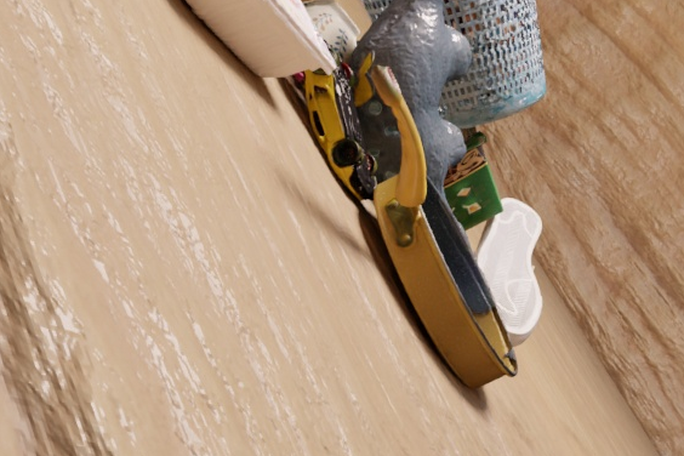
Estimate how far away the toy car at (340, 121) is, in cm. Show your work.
Opposite edges: (319, 70), (363, 200)
Real size: about 12.0 cm
Size in pixels = sqrt((363 - 319)^2 + (200 - 70)^2) = 137 px
Focal length: about 1110 px
Distance = focal length * real size / size in pixels = 1110 * 12.0 / 137 = 97.2 cm
